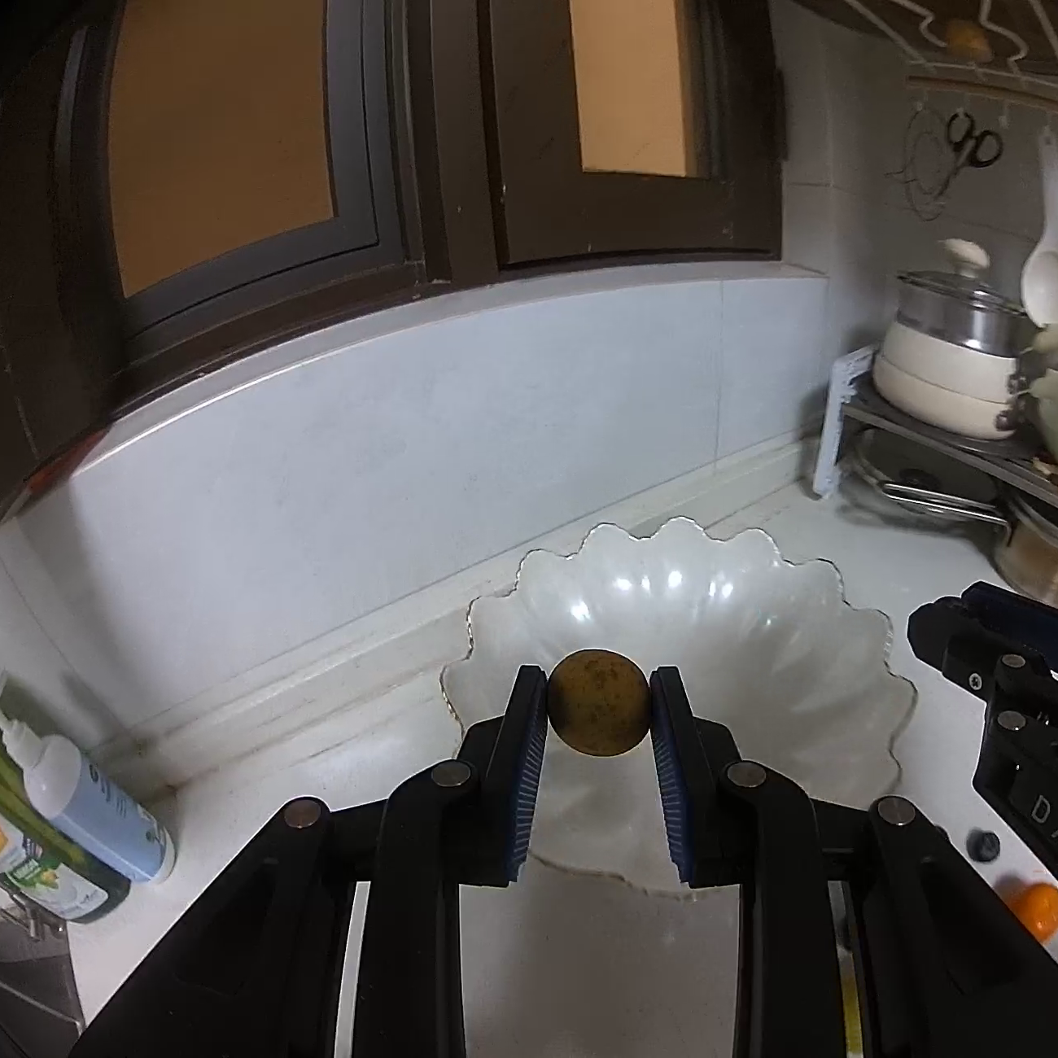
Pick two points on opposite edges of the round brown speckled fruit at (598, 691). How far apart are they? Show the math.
Actual span ≈ 2.5 cm
Edge pixels: (598, 649), (598, 755)
Span in pixels = 755 − 649 = 106 px
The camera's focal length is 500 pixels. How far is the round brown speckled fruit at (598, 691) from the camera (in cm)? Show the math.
Depth = focal length × actual span / span in pixels = 500 × 2.5 / 106 = 11.8 cm
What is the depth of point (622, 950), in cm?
20.6
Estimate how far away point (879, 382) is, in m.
0.438
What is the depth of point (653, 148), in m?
0.360
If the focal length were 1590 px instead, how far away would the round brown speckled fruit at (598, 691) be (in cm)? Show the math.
Depth = focal length × actual span / span in pixels = 1590 × 2.5 / 106 = 37.5 cm
